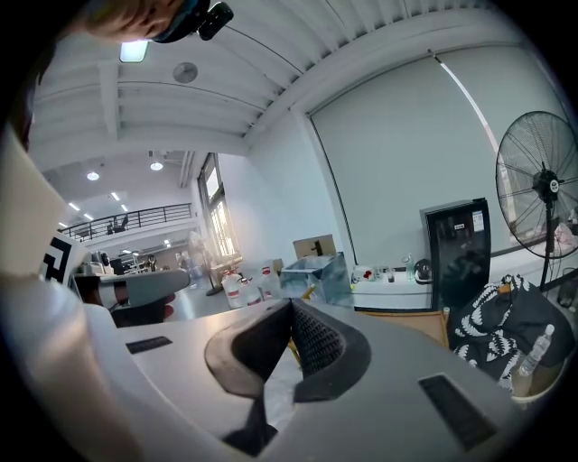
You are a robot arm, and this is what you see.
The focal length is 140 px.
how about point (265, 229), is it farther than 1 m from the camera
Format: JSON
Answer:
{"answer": true}
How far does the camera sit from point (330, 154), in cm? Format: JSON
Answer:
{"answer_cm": 148.3}
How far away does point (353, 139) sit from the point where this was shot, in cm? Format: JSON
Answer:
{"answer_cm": 125.7}
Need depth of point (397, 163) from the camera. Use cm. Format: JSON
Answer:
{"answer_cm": 103.5}
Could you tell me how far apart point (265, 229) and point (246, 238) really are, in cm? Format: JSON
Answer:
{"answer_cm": 74.0}
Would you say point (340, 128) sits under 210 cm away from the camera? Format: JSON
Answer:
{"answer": true}
